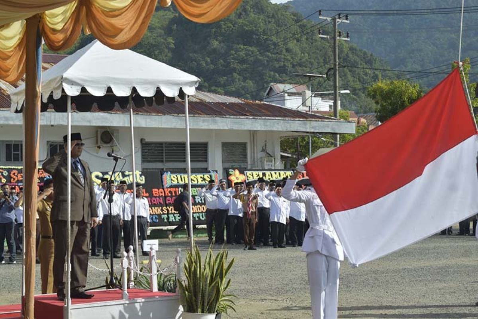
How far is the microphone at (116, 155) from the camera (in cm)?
1204.7
